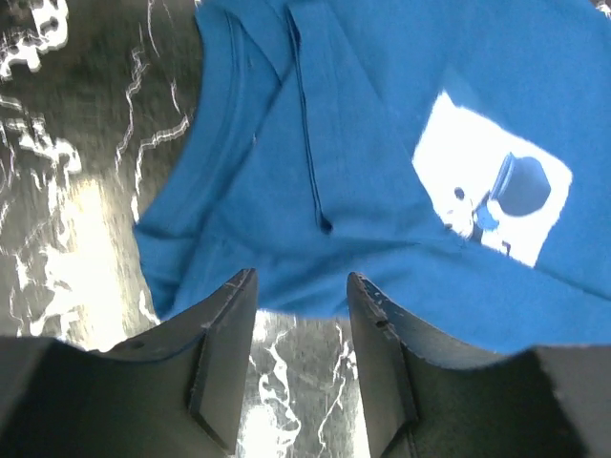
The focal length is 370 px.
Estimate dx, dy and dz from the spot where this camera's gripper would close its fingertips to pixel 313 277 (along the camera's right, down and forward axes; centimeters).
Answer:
(0.7, 1.4, 13.3)

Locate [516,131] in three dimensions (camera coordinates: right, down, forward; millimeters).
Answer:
(183, -88, 322)

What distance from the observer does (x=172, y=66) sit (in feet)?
0.73

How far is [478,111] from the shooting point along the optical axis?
11.90 inches

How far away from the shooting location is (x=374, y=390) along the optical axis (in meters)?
0.10

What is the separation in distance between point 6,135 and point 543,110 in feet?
1.31

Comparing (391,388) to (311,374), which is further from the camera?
(311,374)

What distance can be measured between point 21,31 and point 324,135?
0.588ft

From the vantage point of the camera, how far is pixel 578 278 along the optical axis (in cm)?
39.9

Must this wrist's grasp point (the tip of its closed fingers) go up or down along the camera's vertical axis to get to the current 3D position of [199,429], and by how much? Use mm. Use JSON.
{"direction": "down", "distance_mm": 20}

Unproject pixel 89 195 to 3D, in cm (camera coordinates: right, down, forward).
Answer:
(-13.2, -2.3, 22.4)

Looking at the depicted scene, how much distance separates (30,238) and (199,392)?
0.679ft

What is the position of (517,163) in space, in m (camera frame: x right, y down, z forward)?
(0.190, -0.062, 0.332)

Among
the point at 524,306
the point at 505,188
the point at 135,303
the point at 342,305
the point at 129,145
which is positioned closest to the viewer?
the point at 129,145

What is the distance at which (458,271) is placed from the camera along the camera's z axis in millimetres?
331

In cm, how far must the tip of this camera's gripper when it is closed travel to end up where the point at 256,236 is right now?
12.1

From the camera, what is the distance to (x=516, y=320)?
379 mm

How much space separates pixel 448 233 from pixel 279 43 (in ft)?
0.65

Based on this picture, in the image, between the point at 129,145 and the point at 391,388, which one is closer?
the point at 391,388

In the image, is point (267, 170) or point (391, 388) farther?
point (267, 170)

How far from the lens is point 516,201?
13.48 inches

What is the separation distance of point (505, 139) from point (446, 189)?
72 mm

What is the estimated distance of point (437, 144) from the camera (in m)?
0.29

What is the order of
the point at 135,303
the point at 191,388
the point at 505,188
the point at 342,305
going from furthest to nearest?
the point at 505,188
the point at 342,305
the point at 135,303
the point at 191,388

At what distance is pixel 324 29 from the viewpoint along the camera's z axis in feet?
0.79

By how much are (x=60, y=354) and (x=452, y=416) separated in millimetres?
51

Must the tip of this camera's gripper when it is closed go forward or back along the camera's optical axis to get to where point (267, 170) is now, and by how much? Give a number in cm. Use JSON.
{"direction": "forward", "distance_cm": 10.7}
